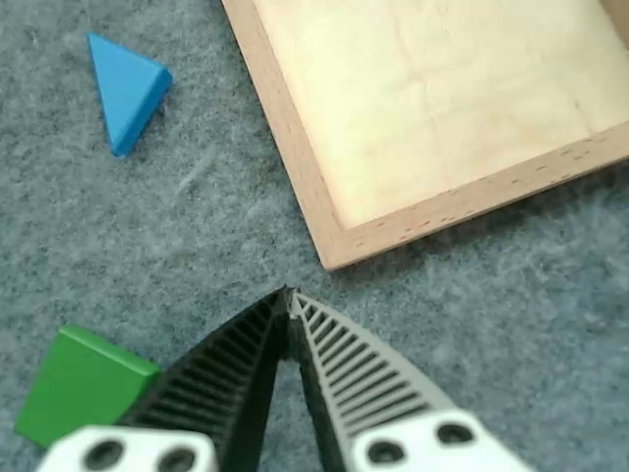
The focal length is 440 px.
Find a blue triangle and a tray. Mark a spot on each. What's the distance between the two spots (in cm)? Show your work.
Blue triangle: at (126, 88), depth ~ 15.0 cm
Tray: at (296, 167), depth ~ 14.1 cm
Difference across the image ~ 6.4 cm
Depth difference = 15.0 - 14.1 = 0.9 cm
Straight-line distance = sqrt(difference across the image**2 + depth difference**2) = sqrt(6.4**2 + 0.9**2) = 6.5 cm
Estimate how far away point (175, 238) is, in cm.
14.8
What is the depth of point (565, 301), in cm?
12.7
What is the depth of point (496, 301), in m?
0.130
